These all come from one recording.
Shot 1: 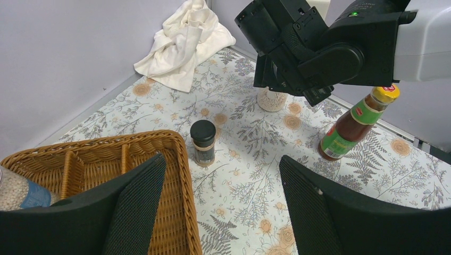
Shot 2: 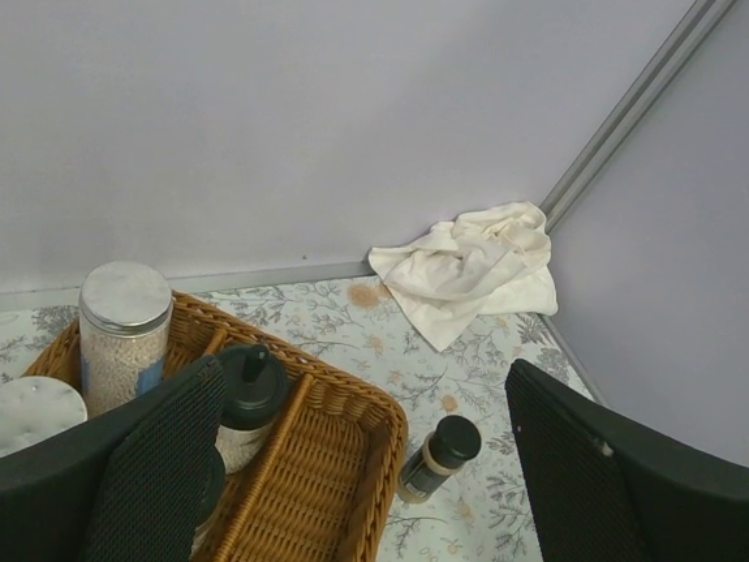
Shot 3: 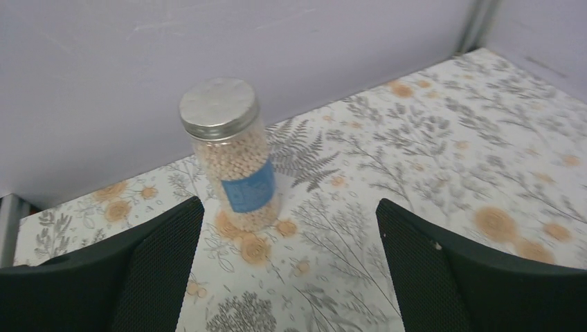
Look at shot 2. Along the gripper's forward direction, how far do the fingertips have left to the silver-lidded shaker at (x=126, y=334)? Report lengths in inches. 5.3 inches
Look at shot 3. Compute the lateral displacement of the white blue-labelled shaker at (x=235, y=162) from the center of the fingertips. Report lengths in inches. Left 1.7 inches
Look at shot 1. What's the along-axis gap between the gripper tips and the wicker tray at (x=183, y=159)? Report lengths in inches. 4.9 inches
